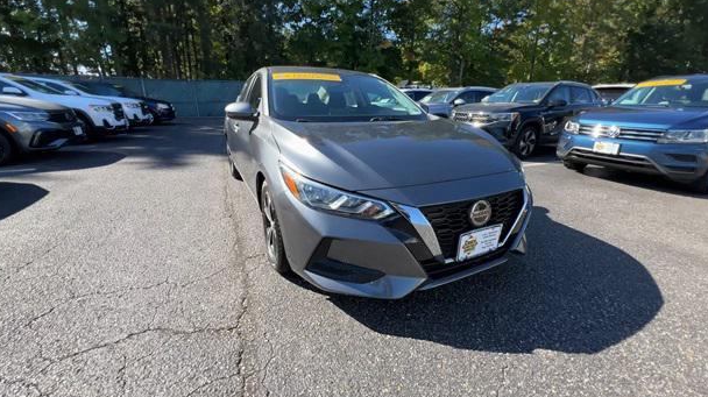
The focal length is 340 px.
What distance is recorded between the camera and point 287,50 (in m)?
25.0

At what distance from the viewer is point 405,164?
202 centimetres

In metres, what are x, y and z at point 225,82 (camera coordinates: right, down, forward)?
(-7.70, -6.99, 20.39)

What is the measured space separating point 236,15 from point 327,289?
27.1 meters

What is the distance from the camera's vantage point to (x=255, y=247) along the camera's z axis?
304cm

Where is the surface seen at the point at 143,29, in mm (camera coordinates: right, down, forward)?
(-14929, -12018, 24221)

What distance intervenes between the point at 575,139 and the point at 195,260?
5356mm

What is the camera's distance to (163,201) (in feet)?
13.8

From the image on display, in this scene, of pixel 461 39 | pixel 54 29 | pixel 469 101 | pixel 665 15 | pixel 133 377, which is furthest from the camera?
pixel 665 15

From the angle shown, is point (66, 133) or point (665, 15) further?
point (665, 15)

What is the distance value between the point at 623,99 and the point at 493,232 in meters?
5.48

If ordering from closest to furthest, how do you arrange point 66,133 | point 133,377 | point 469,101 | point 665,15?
point 133,377 → point 66,133 → point 469,101 → point 665,15

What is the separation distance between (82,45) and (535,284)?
2639 centimetres

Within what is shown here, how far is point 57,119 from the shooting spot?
6209 millimetres

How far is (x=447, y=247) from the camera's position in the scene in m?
1.90

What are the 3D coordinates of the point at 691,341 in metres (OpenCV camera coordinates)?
(1.89, 0.80, 1.88)

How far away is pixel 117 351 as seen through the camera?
1.84 metres

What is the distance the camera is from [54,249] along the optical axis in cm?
294

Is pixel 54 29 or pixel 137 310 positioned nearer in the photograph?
pixel 137 310

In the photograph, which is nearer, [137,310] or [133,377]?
[133,377]

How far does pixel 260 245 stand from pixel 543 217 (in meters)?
3.01

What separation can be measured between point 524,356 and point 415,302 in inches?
27.0

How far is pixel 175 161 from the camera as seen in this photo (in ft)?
21.6
